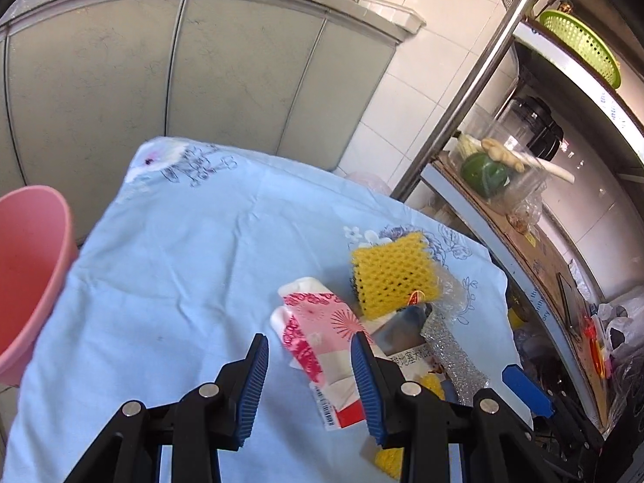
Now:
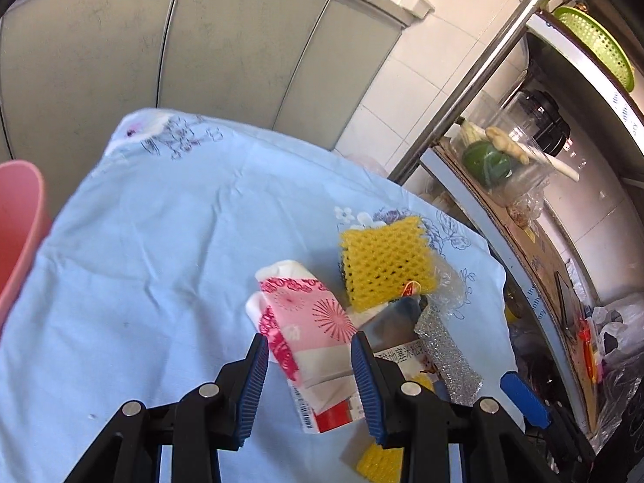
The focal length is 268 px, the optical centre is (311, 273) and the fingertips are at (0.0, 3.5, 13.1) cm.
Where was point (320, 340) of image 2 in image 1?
[338, 345]
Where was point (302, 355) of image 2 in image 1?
[323, 359]
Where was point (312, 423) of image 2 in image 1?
[333, 420]
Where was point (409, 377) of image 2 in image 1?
[414, 378]
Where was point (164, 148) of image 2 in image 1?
[183, 176]
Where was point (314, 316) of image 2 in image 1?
[332, 325]
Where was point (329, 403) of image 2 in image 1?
[347, 401]
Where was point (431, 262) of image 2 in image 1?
[434, 272]
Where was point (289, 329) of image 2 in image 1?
[311, 337]
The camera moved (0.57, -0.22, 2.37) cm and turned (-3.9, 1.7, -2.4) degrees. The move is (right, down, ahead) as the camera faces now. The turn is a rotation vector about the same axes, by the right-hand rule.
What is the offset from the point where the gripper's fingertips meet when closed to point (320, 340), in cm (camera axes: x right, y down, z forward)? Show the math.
Same point in image 1: (338, 345)
Lens distortion: small
With the camera's turn undone = (338, 345) rotated by (3.9, -1.7, 2.4) degrees = (327, 326)
Disparity in y = 326 - 340 = -14 px
Pixels from centre = 326 - 273 = 53 px
Depth = (focal length · move down - pixels from centre · move ahead) / disparity = (268 · (-0.22) - 53 · 2.37) / (-14) = (-58.96 - 125.61) / (-14) = -184.57 / (-14) = 13.2 cm
Right of the camera = (x - centre x) · depth / focal length = (320 - 311) · 13.2 / 268 = 0.4 cm
Down from the camera = (y - centre y) · depth / focal length = (340 - 273) · 13.2 / 268 = 3.3 cm
Offset = (right, down, depth) - fingertips = (0.4, 3.3, 13.2) - (0.0, 3.5, 13.1) = (0.4, -0.2, 0.1) cm
Between the fingers? yes
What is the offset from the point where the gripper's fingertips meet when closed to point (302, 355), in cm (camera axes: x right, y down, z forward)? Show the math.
Same point in image 1: (323, 359)
Lens distortion: small
With the camera's turn undone = (323, 359) rotated by (3.9, -1.7, 2.4) degrees = (312, 339)
Disparity in y = 339 - 355 = -16 px
Pixels from centre = 339 - 273 = 66 px
Depth = (focal length · move down - pixels from centre · move ahead) / disparity = (268 · (-0.22) - 66 · 2.37) / (-16) = (-58.96 - 156.42) / (-16) = -215.38 / (-16) = 13.5 cm
Right of the camera = (x - centre x) · depth / focal length = (302 - 311) · 13.5 / 268 = -0.5 cm
Down from the camera = (y - centre y) · depth / focal length = (355 - 273) · 13.5 / 268 = 4.1 cm
Offset = (right, down, depth) - fingertips = (-0.5, 4.1, 13.5) - (0.0, 3.5, 13.1) = (-0.5, 0.6, 0.4) cm
Between the fingers? yes
